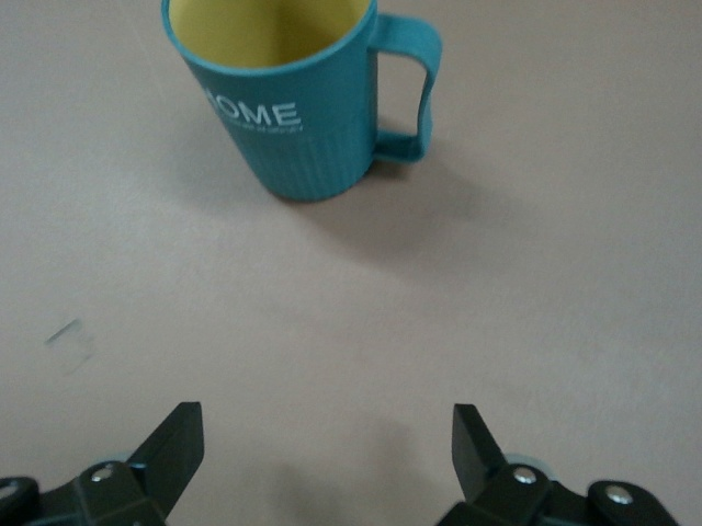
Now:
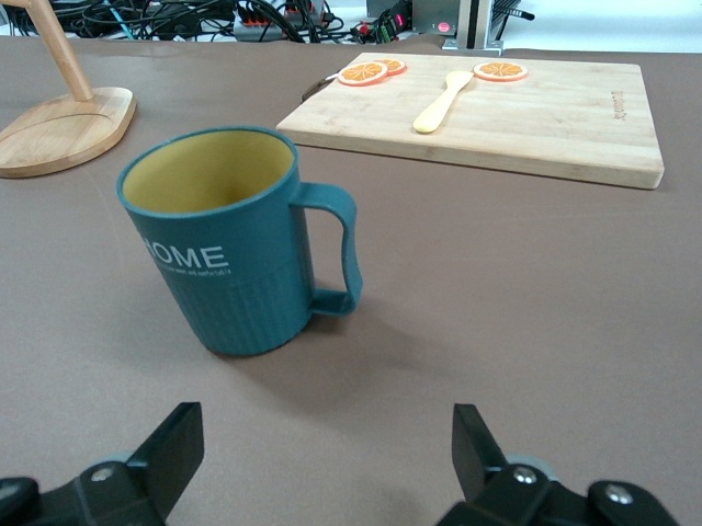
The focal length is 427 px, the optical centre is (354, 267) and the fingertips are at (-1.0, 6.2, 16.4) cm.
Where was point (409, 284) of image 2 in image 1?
[478, 123]
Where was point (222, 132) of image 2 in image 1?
out of view
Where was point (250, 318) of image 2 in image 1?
[317, 169]
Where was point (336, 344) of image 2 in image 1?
[399, 191]
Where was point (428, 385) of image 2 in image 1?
[490, 237]
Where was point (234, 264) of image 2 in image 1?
[306, 121]
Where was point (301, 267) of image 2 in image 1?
[370, 115]
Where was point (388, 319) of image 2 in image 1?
[454, 164]
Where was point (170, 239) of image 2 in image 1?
[238, 95]
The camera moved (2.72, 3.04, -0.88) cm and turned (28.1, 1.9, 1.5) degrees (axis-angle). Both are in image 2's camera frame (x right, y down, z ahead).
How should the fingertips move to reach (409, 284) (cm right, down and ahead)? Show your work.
Match in image 1: (478, 123)
Lens distortion: small
Without the rotation = (478, 123) rotated by (-28.1, -1.9, -1.5) degrees = (457, 336)
Disparity in y = 336 - 284 = 52 px
Pixels from centre = 336 - 267 = 69 px
Depth = (focal length * move down - pixels from centre * move ahead) / disparity = (427 * 3.04 - 69 * (-0.88)) / 52 = (1298.08 - (-60.72)) / 52 = 1358.8 / 52 = 26.1 cm
Right of the camera = (x - centre x) * depth / focal length = (409 - 354) * 26.1 / 427 = 3.4 cm
Down from the camera = (y - centre y) * depth / focal length = (284 - 267) * 26.1 / 427 = 1.0 cm
From the fingertips = (right, down, depth) - fingertips = (3.4, 1.0, 26.1) - (-1.0, 6.2, 16.4) = (4.4, -5.2, 9.7) cm
Between the fingers? no
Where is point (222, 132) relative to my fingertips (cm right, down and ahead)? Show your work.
Match in image 1: out of view, so can't triangulate
Estimated depth ≈ 22.6 cm
Right of the camera = (x - centre x) * depth / focal length = (222 - 354) * 22.6 / 427 = -7.0 cm
Down from the camera = (y - centre y) * depth / focal length = (132 - 267) * 22.6 / 427 = -7.1 cm
From the fingertips = (right, down, depth) - fingertips = (-7.0, -7.1, 22.6) - (-1.0, 6.2, 16.4) = (-6.0, -13.3, 6.2) cm
Between the fingers? no
